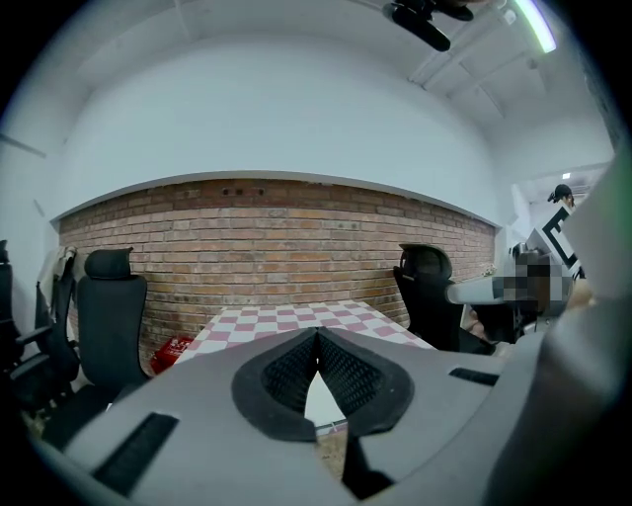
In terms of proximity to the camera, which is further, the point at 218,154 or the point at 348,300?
the point at 348,300

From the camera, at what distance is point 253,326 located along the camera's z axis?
54.8 cm

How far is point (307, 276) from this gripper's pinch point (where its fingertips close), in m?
0.705

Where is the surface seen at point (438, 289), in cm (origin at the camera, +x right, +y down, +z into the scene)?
(51.1, 14.2, 50.5)

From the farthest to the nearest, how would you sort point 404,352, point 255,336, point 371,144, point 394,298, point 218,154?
point 394,298, point 371,144, point 218,154, point 255,336, point 404,352

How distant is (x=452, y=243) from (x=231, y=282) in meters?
1.776

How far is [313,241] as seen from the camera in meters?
0.809

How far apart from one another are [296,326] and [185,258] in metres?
0.691

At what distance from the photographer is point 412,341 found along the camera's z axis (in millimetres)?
426

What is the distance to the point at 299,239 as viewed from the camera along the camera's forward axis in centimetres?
79.2

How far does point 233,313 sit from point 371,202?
3.282ft

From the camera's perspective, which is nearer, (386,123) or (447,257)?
(447,257)

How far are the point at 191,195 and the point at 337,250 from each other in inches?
34.74

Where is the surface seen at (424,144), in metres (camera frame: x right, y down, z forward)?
(0.815, -0.825, 0.817)

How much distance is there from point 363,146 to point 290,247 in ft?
2.295

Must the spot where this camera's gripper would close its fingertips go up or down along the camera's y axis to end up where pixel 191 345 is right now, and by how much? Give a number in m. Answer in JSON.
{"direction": "down", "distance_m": 0.250}

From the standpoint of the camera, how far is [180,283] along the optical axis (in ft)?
2.148

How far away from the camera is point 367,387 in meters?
0.053

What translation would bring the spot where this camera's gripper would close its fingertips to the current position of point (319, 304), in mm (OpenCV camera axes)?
(16, 225, 693)

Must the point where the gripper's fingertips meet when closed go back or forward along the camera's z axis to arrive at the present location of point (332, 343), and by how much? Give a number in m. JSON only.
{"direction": "back", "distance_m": 0.027}

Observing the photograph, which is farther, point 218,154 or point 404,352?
point 218,154

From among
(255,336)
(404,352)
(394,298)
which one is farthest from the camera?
(394,298)

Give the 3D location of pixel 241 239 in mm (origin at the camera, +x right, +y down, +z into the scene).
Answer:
(-382, -79, 726)

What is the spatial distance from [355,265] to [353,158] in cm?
60.0

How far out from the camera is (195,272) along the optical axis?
0.675 m

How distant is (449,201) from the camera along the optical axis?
893mm

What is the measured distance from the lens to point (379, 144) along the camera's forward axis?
28.71 inches
